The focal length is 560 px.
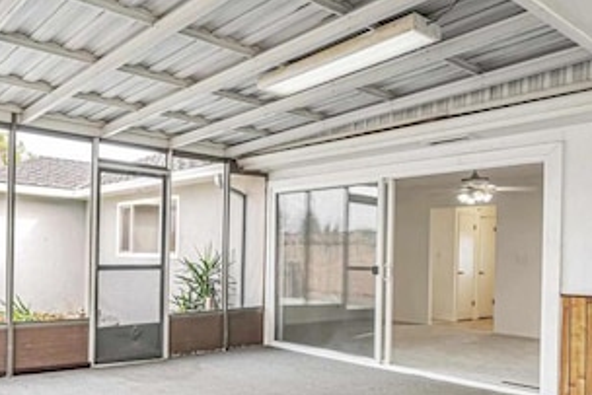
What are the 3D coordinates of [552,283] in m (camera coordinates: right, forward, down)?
(2.08, 5.32, 0.76)

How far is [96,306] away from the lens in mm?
5463

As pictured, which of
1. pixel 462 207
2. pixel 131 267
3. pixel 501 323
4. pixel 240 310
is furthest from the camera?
pixel 462 207

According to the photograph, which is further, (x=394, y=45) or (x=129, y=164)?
(x=129, y=164)

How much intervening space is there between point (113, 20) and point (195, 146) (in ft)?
10.9

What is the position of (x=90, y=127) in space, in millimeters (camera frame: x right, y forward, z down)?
(-2104, 5527, -728)

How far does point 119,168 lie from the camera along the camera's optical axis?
5808 millimetres

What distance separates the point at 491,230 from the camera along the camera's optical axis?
1196cm

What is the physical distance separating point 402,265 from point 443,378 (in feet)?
16.1

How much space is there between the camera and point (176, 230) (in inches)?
300

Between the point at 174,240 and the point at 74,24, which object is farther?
the point at 174,240

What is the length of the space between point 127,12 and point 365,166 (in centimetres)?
379

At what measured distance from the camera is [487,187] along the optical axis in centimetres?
730

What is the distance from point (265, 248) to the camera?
7.43 metres

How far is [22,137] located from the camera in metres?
5.11

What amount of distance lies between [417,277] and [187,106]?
667 centimetres

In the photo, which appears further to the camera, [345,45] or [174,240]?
[174,240]

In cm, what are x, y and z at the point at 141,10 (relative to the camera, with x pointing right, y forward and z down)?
(-90, 321, -106)

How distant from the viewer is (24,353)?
15.9ft

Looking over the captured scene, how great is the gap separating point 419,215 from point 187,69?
23.4 feet

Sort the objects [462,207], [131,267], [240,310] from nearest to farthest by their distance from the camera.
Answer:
[131,267]
[240,310]
[462,207]

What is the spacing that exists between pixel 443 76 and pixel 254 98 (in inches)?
57.3

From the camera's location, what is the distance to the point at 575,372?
5.08 meters
